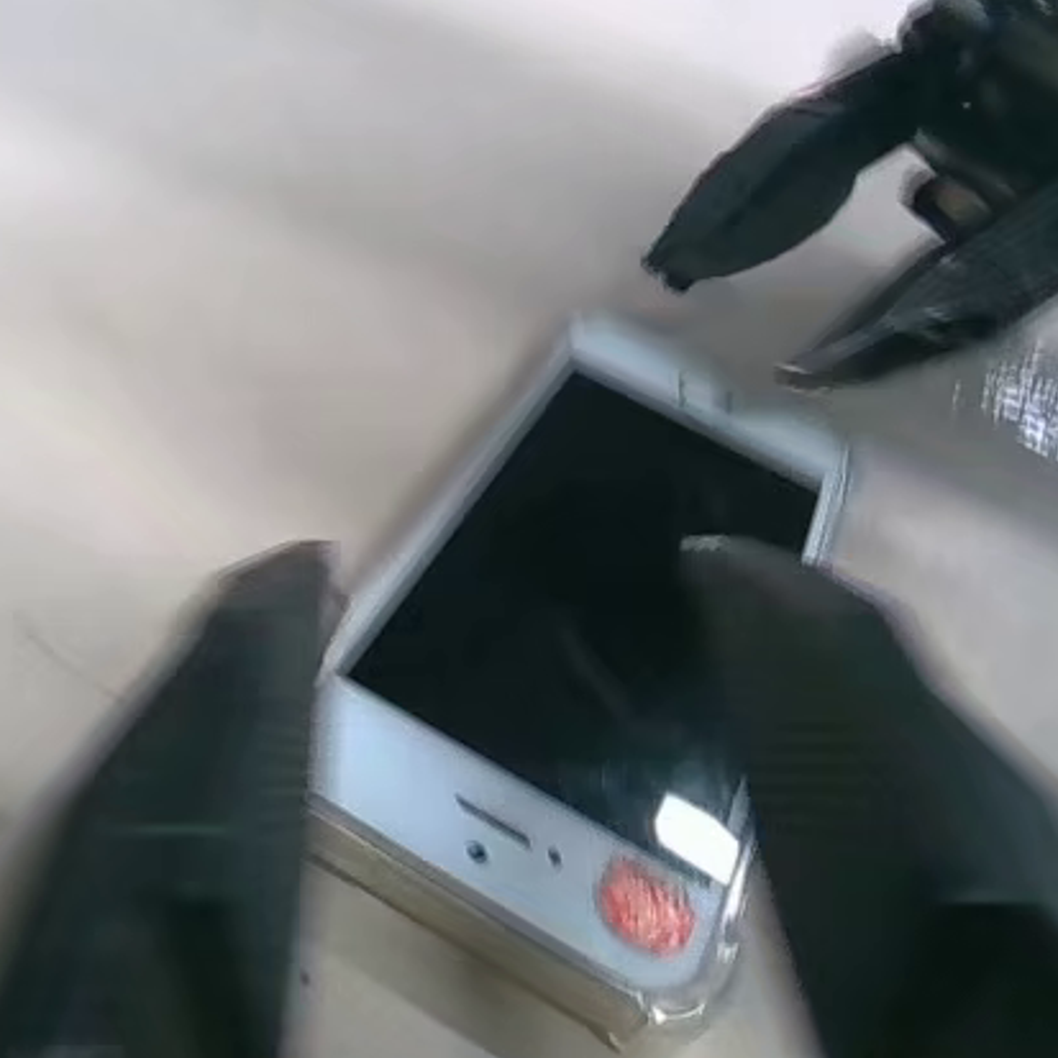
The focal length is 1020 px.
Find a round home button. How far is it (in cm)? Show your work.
Pixel: (646, 910)
Edge pixels: (601, 882), (690, 937)
Span in the image = sqrt((690 - 601)**2 + (937 - 882)**2) = 105 px
Physical span ~ 1.2 cm
Distance from the camera = focal length * physical span / span in the image = 1020 * 1.2 / 105 = 11.7 cm
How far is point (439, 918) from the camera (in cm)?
11.3
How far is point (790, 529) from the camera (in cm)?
17.1
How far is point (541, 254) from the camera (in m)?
0.23
